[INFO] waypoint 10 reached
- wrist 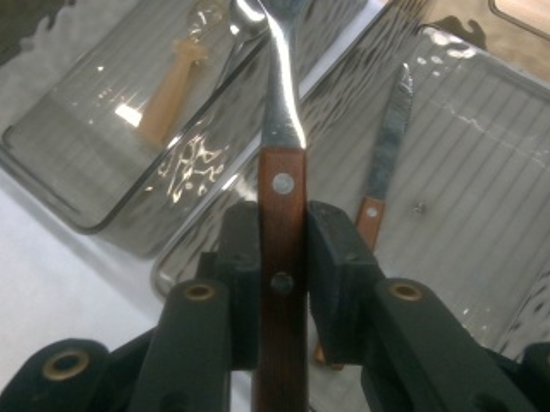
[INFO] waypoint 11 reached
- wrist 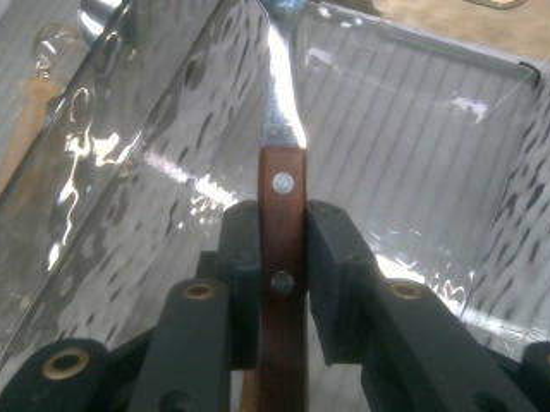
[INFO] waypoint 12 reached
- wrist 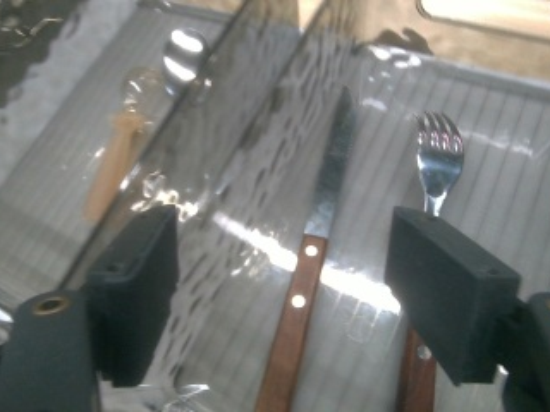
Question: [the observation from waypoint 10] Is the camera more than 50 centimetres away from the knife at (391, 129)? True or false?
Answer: False

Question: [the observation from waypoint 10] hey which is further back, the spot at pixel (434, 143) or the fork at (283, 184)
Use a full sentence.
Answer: Comparing the spot at pixel (434, 143) with the fork at (283, 184), the object at greater depth is the spot at pixel (434, 143).

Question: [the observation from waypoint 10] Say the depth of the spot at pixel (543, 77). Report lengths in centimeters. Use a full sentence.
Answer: Relative to the camera, the spot at pixel (543, 77) sits at a depth of 26.2 centimetres.

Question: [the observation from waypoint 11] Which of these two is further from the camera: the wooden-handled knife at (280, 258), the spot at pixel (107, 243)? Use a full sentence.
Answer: Of the two, the wooden-handled knife at (280, 258) and the spot at pixel (107, 243), the farther is the spot at pixel (107, 243).

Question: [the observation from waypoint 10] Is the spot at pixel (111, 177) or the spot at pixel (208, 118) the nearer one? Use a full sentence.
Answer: Weighing the spot at pixel (111, 177) against the spot at pixel (208, 118) for camera distance, the nearer is the spot at pixel (208, 118).

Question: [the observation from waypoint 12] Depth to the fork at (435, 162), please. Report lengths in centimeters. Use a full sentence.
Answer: The depth of the fork at (435, 162) is 22.2 centimetres.

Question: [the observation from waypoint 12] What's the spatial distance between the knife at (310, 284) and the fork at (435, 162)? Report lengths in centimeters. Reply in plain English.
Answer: Straight-line distance, the knife at (310, 284) to the fork at (435, 162): 10.2 centimetres.

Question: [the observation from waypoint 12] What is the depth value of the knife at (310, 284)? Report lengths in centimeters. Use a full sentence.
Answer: Seen from the camera, the knife at (310, 284) lies at a depth of 20.1 centimetres.

